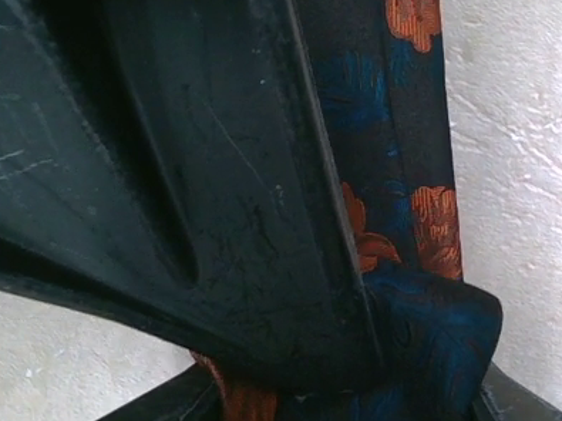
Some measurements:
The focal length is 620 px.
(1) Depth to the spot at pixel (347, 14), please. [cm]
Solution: ~14.5cm
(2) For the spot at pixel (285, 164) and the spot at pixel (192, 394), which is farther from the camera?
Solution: the spot at pixel (192, 394)
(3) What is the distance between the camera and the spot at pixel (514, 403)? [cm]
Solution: ~8.9cm
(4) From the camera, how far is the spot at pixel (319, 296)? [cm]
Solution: ~9.1cm
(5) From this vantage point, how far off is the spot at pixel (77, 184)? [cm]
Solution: ~8.1cm
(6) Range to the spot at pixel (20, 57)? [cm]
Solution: ~7.1cm
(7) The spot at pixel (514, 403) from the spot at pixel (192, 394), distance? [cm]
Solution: ~5.0cm
